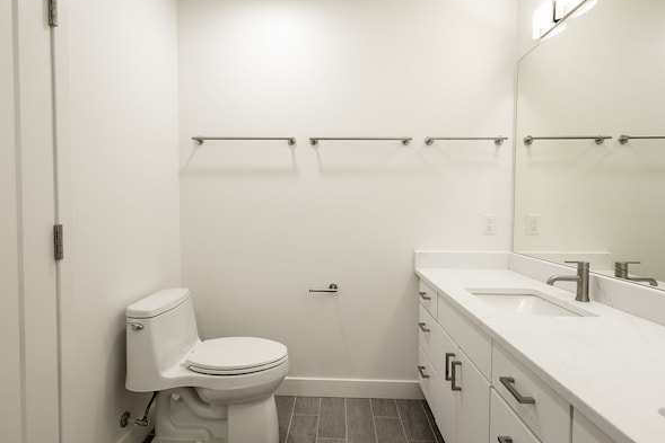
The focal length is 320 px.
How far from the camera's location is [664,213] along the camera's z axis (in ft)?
3.53

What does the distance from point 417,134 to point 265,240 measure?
115cm

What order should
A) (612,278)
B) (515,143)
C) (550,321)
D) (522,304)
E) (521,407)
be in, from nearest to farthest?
(521,407) → (550,321) → (612,278) → (522,304) → (515,143)

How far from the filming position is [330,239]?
2.04 m

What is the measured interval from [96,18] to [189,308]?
138 centimetres

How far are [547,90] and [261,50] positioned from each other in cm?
166

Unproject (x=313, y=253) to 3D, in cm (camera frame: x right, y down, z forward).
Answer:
(-12, 20, 204)

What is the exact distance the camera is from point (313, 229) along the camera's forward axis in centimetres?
204

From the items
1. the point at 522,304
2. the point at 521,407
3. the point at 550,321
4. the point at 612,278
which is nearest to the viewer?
the point at 521,407

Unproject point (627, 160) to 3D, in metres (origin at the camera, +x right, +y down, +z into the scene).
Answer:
(1.14, -0.24, 1.22)

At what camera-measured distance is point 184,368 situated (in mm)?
1555

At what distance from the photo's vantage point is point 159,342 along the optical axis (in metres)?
1.50

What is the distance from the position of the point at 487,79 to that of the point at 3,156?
2.26m

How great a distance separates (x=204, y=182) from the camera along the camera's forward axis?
2.05m

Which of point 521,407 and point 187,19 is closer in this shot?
point 521,407

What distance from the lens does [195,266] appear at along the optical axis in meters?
2.07

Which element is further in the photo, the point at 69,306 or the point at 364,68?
the point at 364,68

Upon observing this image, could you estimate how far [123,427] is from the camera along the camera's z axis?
5.11 feet

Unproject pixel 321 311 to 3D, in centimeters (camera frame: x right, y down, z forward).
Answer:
(-7, 57, 205)

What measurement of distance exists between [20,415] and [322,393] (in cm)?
144

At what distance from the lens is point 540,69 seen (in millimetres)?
1748

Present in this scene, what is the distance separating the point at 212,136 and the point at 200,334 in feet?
4.08
